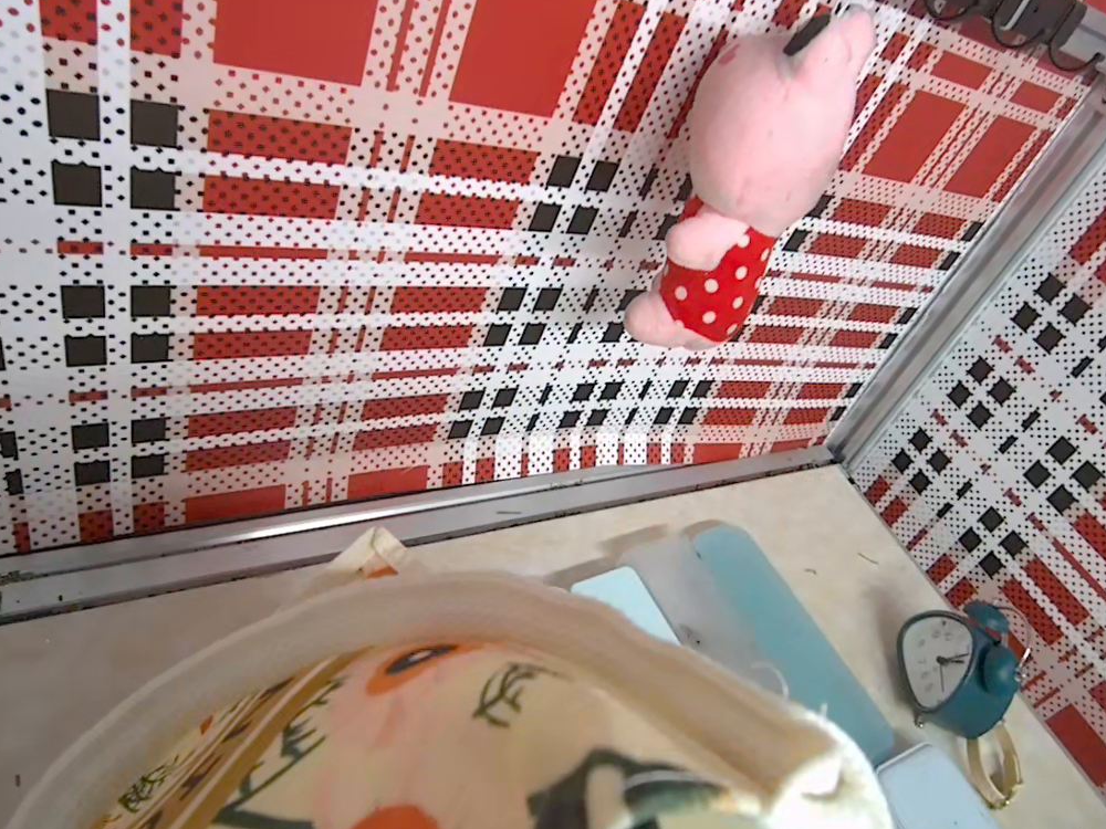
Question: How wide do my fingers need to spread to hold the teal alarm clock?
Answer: About 94 mm.

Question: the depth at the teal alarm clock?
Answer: About 616 mm.

